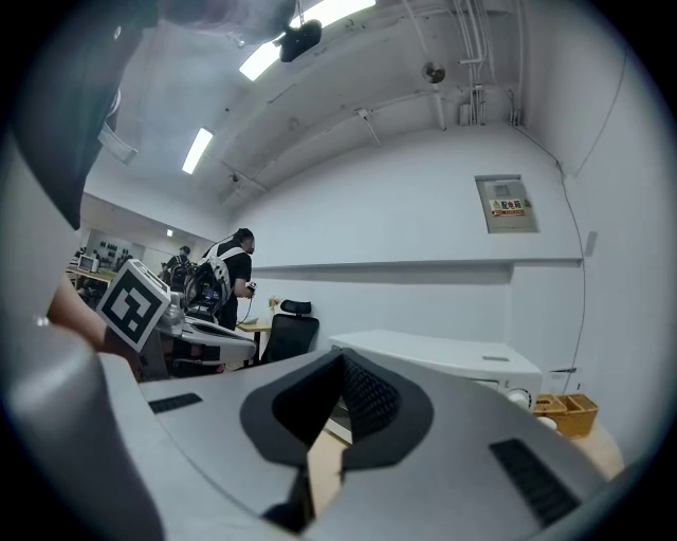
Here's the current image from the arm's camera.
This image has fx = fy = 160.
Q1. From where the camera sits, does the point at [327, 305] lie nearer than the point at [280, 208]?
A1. Yep.

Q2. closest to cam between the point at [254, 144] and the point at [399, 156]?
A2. point at [399, 156]

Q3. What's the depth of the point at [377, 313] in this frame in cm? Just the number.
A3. 140

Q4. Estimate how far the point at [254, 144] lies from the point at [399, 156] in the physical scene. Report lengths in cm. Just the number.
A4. 221

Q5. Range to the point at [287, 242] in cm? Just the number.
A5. 211

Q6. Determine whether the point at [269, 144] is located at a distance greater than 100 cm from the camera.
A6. Yep.

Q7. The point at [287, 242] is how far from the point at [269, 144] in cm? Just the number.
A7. 164

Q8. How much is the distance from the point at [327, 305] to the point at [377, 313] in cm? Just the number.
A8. 55

